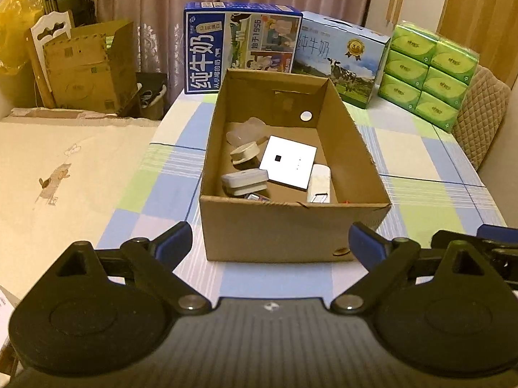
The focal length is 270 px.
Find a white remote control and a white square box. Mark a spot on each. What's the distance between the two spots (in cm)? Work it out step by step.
White remote control: at (318, 187), depth ≈ 45.2 cm
White square box: at (288, 161), depth ≈ 47.8 cm
Difference in the image plane ≈ 6.6 cm
Depth difference = 47.8 − 45.2 = 2.6 cm
Distance = √(difference in the image plane² + depth difference²) = √(6.6² + 2.6²) = 7.1 cm
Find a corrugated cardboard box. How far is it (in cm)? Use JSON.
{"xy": [284, 229], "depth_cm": 29.3}
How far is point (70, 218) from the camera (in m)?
0.623
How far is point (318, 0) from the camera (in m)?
1.356
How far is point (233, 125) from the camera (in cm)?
57.8
